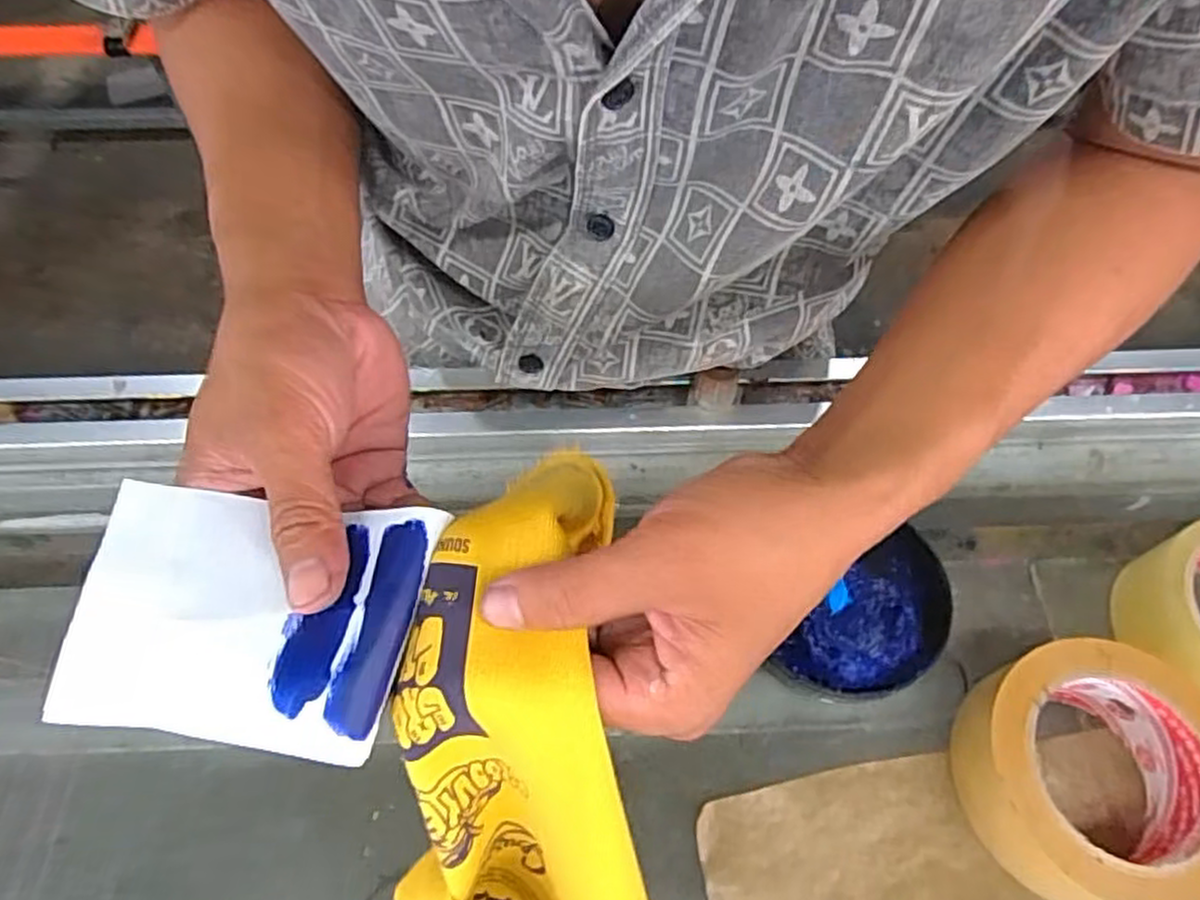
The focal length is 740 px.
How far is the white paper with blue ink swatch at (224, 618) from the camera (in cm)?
23.4
